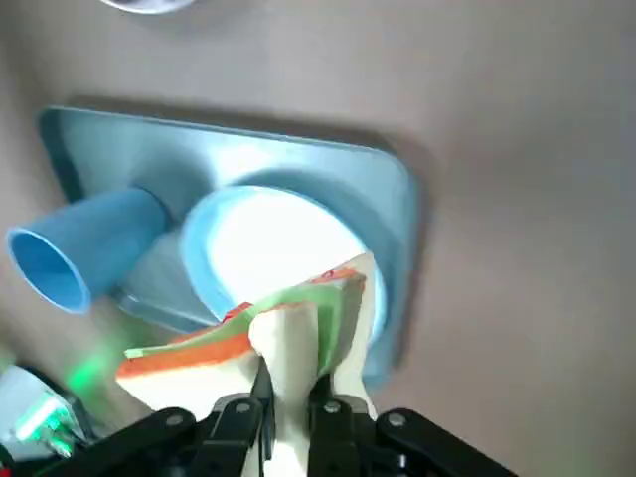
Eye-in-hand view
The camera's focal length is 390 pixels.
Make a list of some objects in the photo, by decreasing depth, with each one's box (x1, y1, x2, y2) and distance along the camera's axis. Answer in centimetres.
blue tray: [40, 107, 419, 386]; 35.2 cm
blue plate: [181, 186, 387, 342]; 33.1 cm
blue cup: [6, 188, 168, 313]; 28.2 cm

